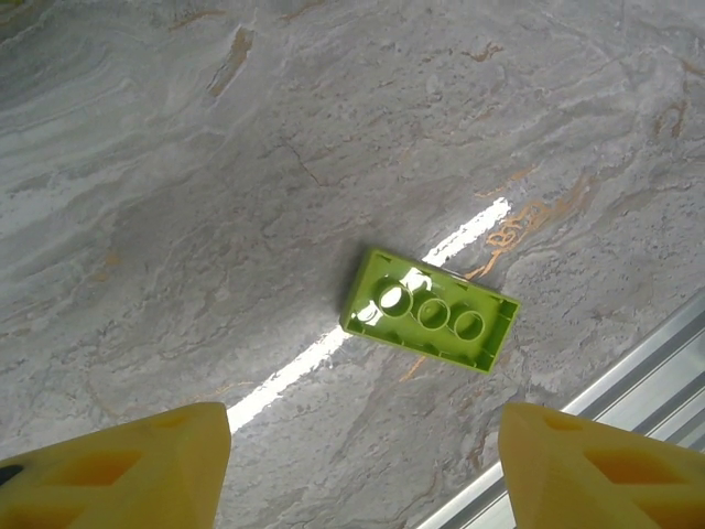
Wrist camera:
- Who's closer to the camera, the lime green two-by-four brick @ (430,314) or the aluminium rail @ (650,374)?
= lime green two-by-four brick
- For pixel (422,513) and the grey marbled table @ (165,166), which is farther from the camera?
= pixel (422,513)
- Is pixel (445,503) nearer the camera than pixel (50,442), or is it the reverse?
= pixel (50,442)
- How distant is the aluminium rail @ (650,374) from the grey marbled table @ (165,166)? I need it in cm.
= 23.2
- Tell me the distance from the viewpoint to pixel (548,90). I need it in cm.
= 16.6
